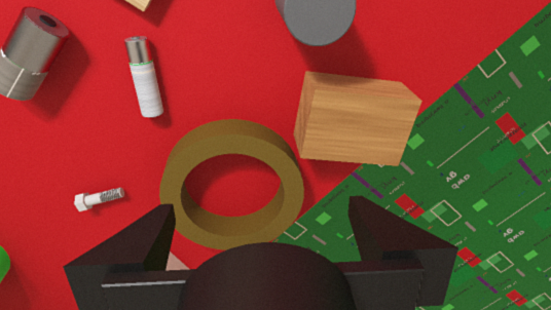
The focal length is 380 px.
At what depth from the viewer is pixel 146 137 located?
0.271 metres

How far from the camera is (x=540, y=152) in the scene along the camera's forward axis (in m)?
1.204

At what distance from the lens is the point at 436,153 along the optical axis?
116.8 centimetres

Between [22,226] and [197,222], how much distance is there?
14.4 cm

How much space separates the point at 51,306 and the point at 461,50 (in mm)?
410

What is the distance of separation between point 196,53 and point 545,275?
70.86 inches

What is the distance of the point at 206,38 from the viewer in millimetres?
240

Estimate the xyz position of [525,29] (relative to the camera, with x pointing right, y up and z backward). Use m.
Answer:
(0.657, 0.331, -0.992)

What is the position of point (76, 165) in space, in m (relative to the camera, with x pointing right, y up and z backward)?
(-0.148, -0.008, -0.277)

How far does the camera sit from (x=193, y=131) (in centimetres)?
26.7

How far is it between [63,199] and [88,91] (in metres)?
0.097

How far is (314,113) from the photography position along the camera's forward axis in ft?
0.772

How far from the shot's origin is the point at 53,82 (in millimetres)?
245

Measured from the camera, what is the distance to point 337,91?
0.229 meters
